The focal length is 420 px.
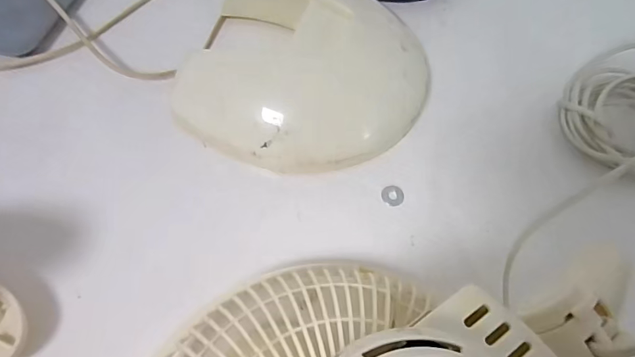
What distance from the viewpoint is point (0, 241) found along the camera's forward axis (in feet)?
0.913

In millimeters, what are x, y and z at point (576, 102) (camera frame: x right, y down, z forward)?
(199, -58, 328)

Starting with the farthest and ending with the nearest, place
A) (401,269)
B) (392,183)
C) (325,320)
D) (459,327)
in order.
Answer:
(392,183), (401,269), (325,320), (459,327)

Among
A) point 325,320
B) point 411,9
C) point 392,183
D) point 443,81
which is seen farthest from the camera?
point 411,9

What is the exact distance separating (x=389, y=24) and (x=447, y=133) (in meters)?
0.097

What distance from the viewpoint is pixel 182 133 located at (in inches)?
12.73

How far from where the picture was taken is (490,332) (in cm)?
15.7

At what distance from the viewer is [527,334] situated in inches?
6.19

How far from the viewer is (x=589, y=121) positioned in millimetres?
317

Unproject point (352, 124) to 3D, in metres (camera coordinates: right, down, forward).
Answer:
(0.025, -0.039, 0.304)

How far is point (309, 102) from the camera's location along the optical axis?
29.9cm

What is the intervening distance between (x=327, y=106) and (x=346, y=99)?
15mm

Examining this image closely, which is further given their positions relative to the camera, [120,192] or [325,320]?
[120,192]

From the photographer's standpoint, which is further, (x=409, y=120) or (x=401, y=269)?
(x=409, y=120)

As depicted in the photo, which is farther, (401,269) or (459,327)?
(401,269)

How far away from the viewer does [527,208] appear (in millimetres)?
288

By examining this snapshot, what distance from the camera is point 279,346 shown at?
202 millimetres

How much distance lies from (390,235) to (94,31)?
31.6 centimetres

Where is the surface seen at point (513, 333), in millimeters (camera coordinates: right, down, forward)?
(70, 55, 157)

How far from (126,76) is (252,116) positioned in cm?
12.8

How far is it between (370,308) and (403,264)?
7.3 cm

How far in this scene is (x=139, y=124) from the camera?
1.076 feet
